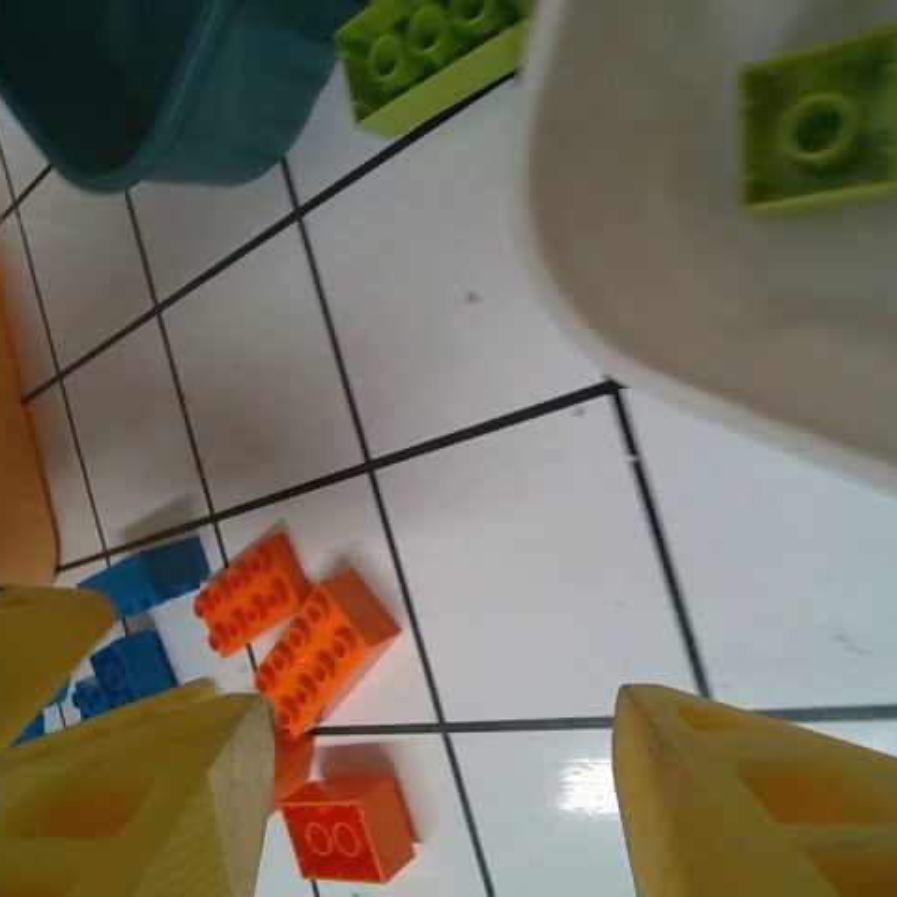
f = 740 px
From the camera's point of view, is the orange brick at pixel column 260, row 589 or the green lego at pixel column 825, row 111 farther away? Use a full sentence.
=> Of the green lego at pixel column 825, row 111 and the orange brick at pixel column 260, row 589, the camera is farther from the orange brick.
Width of the orange brick at pixel column 260, row 589 please. Use a full sentence.
=> Width-wise, the orange brick at pixel column 260, row 589 comes in at 3.1 cm.
What's the camera depth reading for the orange lego at pixel column 346, row 823? Use a full sentence.
=> The orange lego at pixel column 346, row 823 appears at a camera distance of 27.7 cm.
